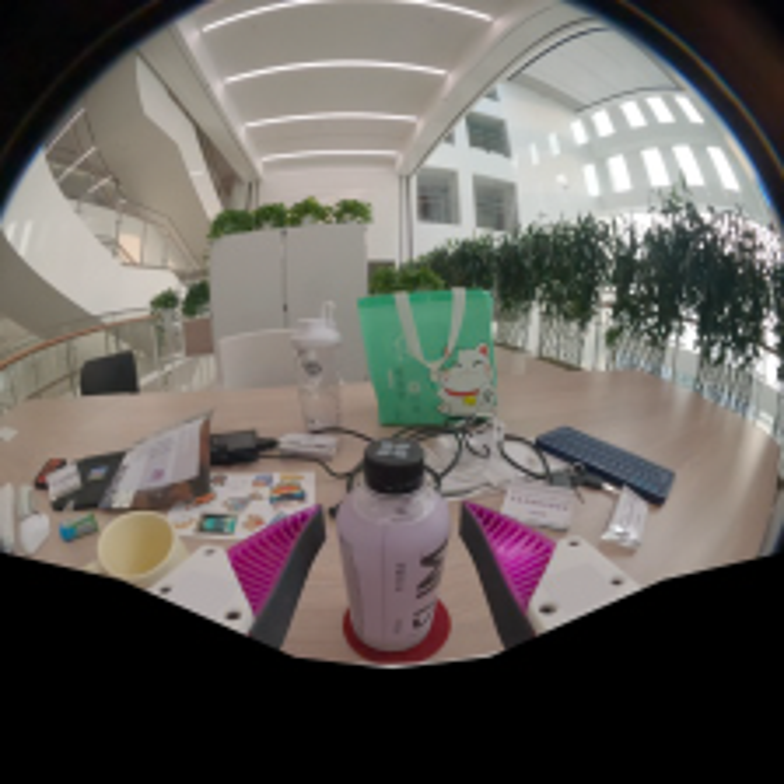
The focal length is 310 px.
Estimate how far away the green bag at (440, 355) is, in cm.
58.7
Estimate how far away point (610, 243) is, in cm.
194.4
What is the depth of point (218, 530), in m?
0.294
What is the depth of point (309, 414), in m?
0.550
